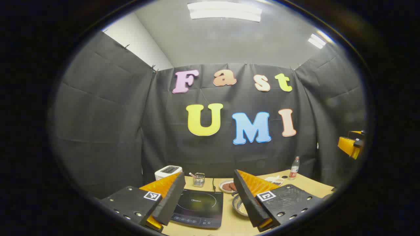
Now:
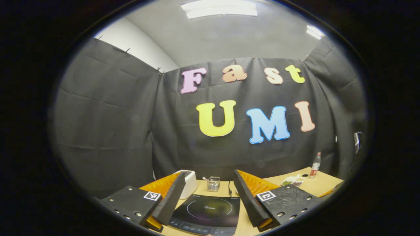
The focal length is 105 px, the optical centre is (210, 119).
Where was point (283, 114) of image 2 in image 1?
[266, 119]
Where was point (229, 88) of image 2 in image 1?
[218, 91]
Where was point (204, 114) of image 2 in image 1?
[193, 114]
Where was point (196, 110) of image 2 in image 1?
[186, 110]
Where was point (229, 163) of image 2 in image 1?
[213, 161]
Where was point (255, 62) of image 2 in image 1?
[246, 68]
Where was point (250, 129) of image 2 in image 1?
[234, 131]
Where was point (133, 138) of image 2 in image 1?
[124, 133]
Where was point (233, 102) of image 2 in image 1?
[221, 105]
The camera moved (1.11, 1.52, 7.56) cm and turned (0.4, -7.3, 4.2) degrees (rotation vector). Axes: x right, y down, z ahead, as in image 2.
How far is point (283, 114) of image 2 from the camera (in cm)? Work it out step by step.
Match in image 1: (266, 119)
Lens distortion: too large to triangulate
Depth by eye ≈ 77.7 cm
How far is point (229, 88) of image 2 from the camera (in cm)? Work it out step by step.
Match in image 1: (218, 91)
Lens distortion: too large to triangulate
Depth by eye ≈ 93.7 cm
